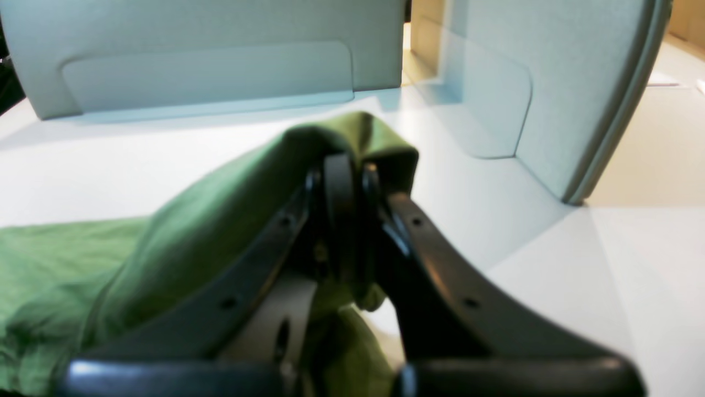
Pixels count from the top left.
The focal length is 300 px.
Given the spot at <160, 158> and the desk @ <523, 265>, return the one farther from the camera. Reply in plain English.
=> In this photo, of the spot at <160, 158> and the desk @ <523, 265>, the more distant one is the spot at <160, 158>.
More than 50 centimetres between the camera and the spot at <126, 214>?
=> No
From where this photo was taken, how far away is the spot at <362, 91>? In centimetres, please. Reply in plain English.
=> Along the camera's viewing axis, the spot at <362, 91> is 63.3 centimetres out.
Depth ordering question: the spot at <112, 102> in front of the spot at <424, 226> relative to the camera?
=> No
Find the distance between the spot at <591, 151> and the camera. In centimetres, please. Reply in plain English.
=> The camera is separated from the spot at <591, 151> by 27.5 centimetres.
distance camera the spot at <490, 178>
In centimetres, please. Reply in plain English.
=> The estimated depth of the spot at <490, 178> from the camera is 36.0 centimetres.
